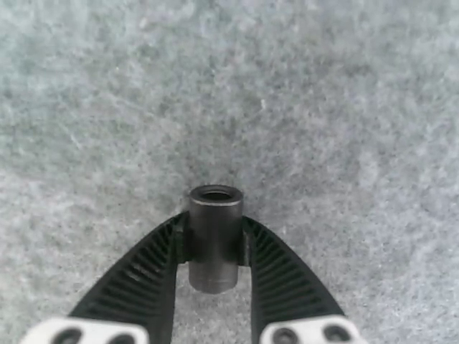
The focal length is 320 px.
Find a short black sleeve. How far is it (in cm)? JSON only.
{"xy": [214, 208], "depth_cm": 10.6}
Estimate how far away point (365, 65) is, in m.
0.12
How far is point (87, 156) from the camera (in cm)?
11.8
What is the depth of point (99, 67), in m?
0.11
